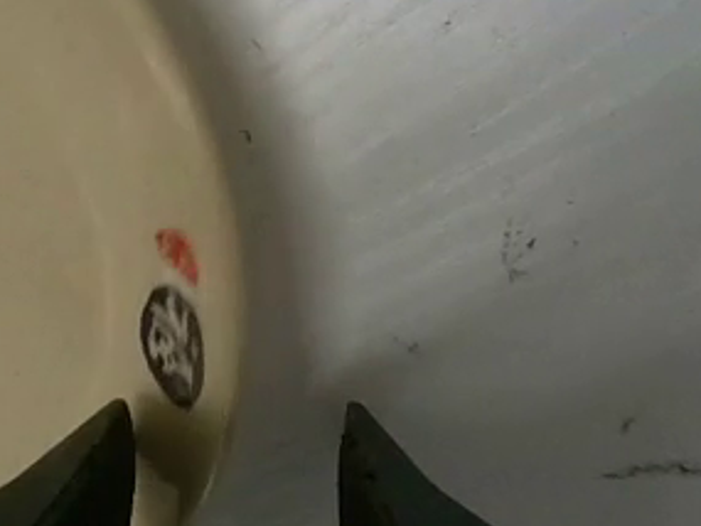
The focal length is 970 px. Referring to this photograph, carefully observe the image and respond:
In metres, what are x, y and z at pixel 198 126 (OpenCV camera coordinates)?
(-0.021, -0.018, 0.129)

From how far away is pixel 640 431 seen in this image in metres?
0.140

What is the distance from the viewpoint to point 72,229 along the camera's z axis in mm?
146

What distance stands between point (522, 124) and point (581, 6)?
16mm

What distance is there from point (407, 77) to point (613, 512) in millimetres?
71

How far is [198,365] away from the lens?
13.9cm

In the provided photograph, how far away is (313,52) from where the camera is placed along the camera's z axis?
0.437 feet

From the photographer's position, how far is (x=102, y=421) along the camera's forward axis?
0.433ft

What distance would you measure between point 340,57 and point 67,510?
7.0 centimetres

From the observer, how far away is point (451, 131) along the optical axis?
13.3cm

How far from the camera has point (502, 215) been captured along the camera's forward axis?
0.135 metres

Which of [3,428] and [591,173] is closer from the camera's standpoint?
[591,173]

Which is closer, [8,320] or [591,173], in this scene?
[591,173]

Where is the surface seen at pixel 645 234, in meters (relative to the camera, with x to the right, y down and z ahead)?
(0.039, -0.004, 0.132)

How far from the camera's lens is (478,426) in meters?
0.145

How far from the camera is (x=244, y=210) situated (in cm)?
14.2

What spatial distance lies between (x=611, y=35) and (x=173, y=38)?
58 mm

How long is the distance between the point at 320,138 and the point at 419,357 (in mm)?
35

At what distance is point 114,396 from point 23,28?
58 mm

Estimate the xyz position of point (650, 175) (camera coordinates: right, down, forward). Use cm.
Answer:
(3.9, -1.1, 13.0)
